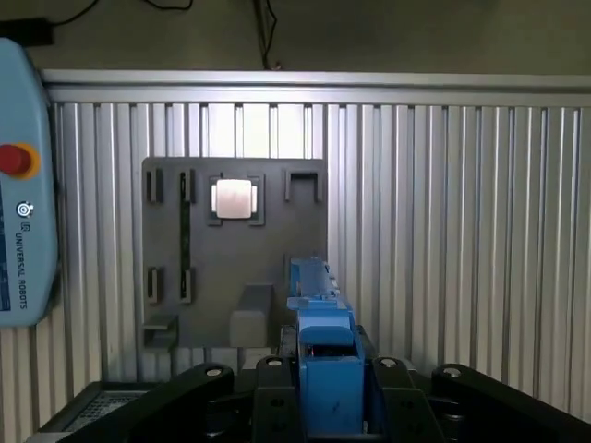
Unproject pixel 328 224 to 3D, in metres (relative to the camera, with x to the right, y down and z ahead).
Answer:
(0.038, -0.001, 0.420)

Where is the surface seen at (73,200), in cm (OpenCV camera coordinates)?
(-25.0, -2.8, 40.6)

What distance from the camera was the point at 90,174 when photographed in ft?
1.331

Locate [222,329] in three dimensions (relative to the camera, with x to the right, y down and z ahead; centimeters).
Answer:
(-8.4, 12.0, 41.8)

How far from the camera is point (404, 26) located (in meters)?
1.212

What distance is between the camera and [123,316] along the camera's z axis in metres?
0.414

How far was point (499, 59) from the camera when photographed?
1.227 m

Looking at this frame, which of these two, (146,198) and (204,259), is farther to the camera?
(204,259)

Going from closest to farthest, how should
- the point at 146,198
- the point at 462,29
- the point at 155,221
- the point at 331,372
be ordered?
the point at 331,372
the point at 146,198
the point at 155,221
the point at 462,29

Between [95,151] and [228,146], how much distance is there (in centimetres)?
15.0

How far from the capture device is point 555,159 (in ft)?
1.406

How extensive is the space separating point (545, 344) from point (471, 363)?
9.2cm

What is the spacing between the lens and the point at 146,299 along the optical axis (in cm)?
39.0

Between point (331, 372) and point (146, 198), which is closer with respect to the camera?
point (331, 372)

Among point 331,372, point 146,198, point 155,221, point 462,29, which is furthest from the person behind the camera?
point 462,29

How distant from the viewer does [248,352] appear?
427 millimetres

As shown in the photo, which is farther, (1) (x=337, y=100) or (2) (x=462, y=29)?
(2) (x=462, y=29)

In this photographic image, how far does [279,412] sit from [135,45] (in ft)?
4.531

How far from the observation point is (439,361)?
43.2cm

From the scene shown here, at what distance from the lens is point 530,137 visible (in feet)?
1.397

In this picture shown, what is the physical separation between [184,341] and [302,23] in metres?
1.135

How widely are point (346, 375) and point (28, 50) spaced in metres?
1.520

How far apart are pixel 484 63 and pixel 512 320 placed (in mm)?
1106
